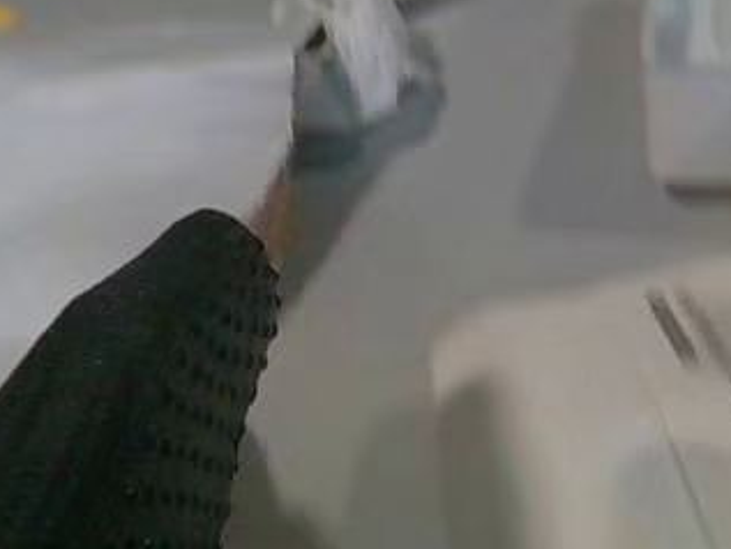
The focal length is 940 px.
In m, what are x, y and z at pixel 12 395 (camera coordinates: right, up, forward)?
(-0.025, -0.008, 0.071)

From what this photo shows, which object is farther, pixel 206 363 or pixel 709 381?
pixel 709 381

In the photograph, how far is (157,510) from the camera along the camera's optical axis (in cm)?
7.3

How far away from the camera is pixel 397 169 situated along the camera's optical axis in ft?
0.808

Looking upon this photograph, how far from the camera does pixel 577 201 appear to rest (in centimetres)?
21.9

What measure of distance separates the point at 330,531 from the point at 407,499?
14 millimetres

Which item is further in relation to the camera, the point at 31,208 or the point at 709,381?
the point at 31,208

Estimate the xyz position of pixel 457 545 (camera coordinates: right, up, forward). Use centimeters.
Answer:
(1.5, -4.4, 15.7)

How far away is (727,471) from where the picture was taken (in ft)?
0.425

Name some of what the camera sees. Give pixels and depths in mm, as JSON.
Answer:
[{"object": "flat white carton", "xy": [674, 487], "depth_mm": 131}]

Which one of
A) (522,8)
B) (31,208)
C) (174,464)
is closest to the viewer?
(174,464)

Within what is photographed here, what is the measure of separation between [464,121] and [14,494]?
204 millimetres

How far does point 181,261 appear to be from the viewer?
0.288ft

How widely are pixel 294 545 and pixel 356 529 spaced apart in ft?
0.037

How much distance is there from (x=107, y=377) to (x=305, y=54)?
0.624 feet

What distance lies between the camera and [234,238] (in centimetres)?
9.5

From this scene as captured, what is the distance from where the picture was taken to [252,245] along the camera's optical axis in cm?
9.8

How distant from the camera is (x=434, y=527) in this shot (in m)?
0.161
